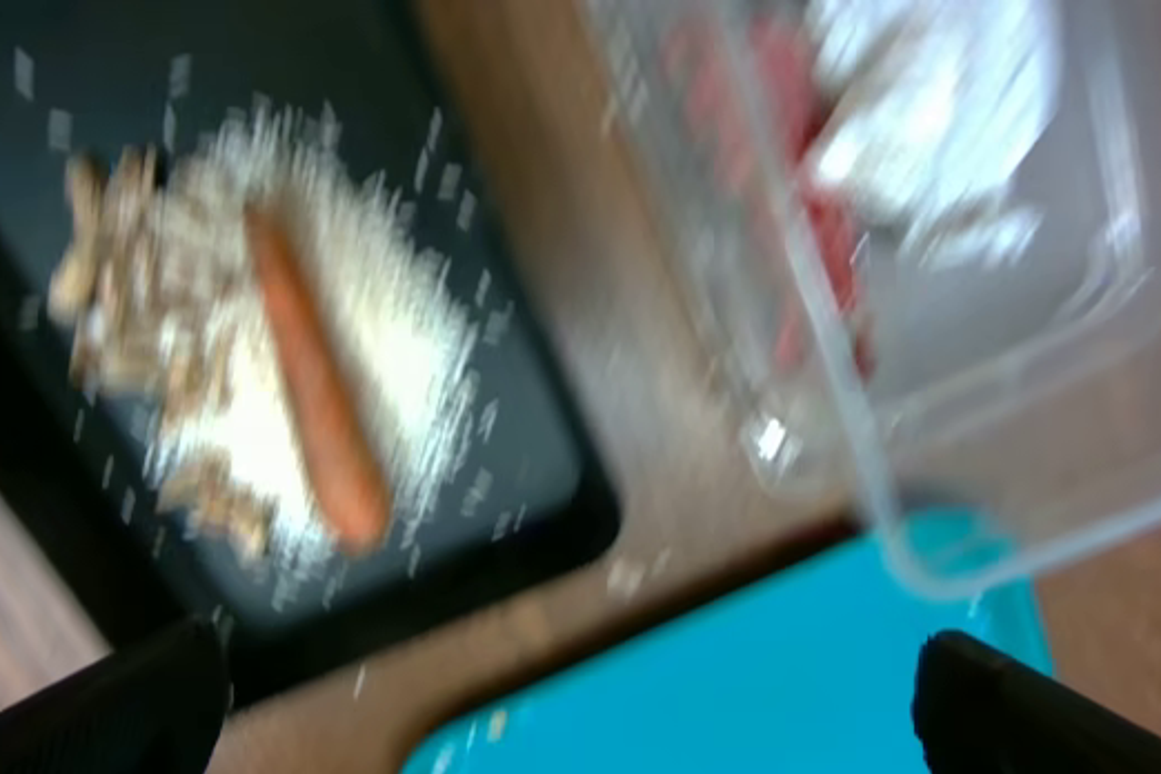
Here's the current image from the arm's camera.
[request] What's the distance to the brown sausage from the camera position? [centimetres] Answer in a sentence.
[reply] The brown sausage is at a depth of 25.1cm.
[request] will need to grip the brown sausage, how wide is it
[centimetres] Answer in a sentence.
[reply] A gripper closing on the brown sausage needs an opening of about 1.8cm.
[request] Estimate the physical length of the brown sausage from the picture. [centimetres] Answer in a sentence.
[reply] End to end, the brown sausage spans about 12.4cm.
